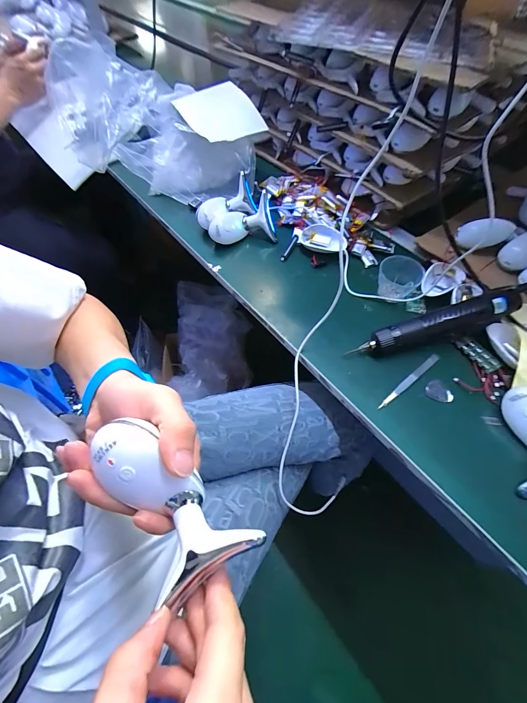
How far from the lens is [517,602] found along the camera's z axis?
895 mm

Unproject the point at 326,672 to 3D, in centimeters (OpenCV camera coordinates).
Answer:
(17.1, 86.8, 82.3)

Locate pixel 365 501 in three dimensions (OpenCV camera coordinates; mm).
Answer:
(346, 510, 1032)

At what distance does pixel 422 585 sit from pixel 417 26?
4.323 ft

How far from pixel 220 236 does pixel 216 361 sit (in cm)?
45.7

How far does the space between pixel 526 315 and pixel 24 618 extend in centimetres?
64.7

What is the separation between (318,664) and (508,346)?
970 mm

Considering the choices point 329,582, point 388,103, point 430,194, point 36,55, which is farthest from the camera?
point 329,582

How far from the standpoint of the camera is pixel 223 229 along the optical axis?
0.531 m

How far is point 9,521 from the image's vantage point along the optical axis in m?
0.257

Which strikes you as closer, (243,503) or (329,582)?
(243,503)

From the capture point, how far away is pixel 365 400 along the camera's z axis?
39.8cm

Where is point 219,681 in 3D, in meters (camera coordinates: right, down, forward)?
(-0.019, 0.143, 0.132)

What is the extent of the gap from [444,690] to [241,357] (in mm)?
1039

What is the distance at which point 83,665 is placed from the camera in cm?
29.3

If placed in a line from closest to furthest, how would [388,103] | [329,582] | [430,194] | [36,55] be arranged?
[388,103] → [430,194] → [36,55] → [329,582]

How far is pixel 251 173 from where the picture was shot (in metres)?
0.619

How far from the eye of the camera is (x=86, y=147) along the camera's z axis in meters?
0.641

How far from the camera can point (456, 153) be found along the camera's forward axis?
50.5cm

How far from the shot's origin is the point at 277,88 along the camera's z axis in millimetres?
620

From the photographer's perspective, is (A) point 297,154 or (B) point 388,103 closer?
(B) point 388,103

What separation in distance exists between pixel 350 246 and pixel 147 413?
1.481ft

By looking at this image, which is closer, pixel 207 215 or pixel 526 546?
pixel 526 546
